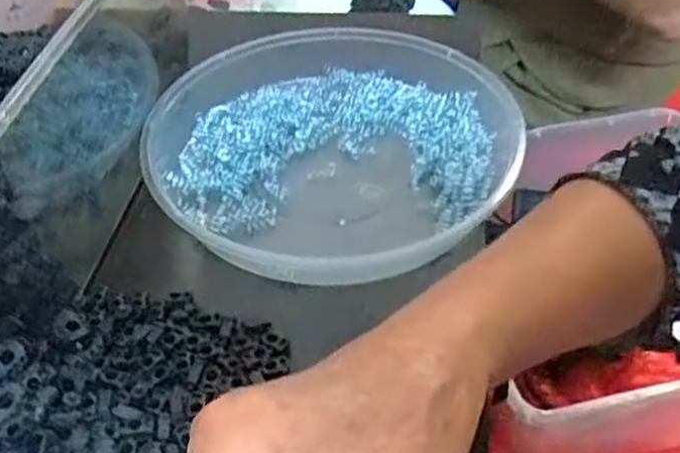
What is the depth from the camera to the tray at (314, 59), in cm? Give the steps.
Edge pixels: (139, 146), (525, 146)
Real size across the view ~ 25.3 cm
Apparent size = 525 - 139 = 386 px
Focal length ~ 680 px
Distance = focal length * real size / apparent size = 680 * 25.3 / 386 = 44.6 cm
